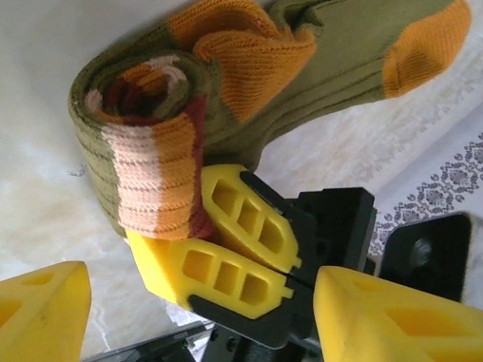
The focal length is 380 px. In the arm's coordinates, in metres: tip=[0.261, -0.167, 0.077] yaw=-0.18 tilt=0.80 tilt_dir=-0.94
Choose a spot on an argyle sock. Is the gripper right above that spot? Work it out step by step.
Argyle sock: pixel (222, 77)
Spot straight below the gripper: (141, 197)
Gap right in the image ≈ 0.044 m
Gap up in the image ≈ 0.006 m
Image right, in the arm's axes = (cos(yaw), sin(yaw)) = (cos(-0.18), sin(-0.18)) = (0.984, -0.179)
Image up, in the arm's axes = (-sin(yaw), cos(yaw)) = (0.179, 0.984)
Move = gap right × image right + gap up × image up = 0.044 × (0.984, -0.179) + 0.006 × (0.179, 0.984) = (0.044, -0.002) m
Target = tip + move = (0.261, -0.167) + (0.044, -0.002) = (0.305, -0.169) m
Distance to move = √(0.044² + (-0.002)²) = 0.044 m
Lined up (within 0.02 m)? 0.044 ≥ 0.02, so no
